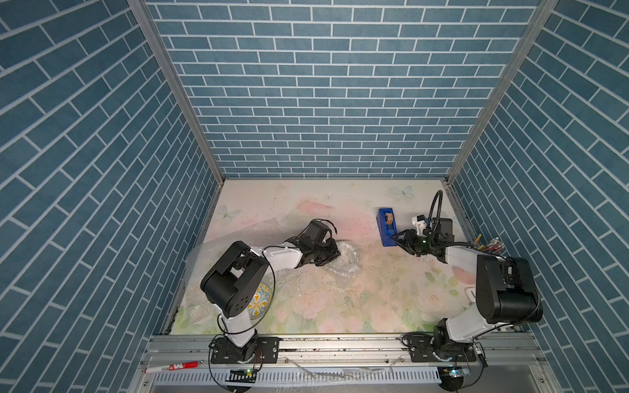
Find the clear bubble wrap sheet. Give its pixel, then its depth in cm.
(196, 313), 82.4 cm
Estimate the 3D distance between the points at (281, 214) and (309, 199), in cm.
15.0
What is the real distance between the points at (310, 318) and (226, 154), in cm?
82.6
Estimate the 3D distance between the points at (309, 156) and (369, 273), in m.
0.604
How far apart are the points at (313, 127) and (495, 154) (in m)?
0.741
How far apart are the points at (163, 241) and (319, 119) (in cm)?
74.0
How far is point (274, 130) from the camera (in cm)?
105.6
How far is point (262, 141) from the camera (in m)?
1.101
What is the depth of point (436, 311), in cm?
83.6
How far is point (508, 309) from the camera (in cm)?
45.8
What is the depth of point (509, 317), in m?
0.462
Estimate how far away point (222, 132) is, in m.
1.060
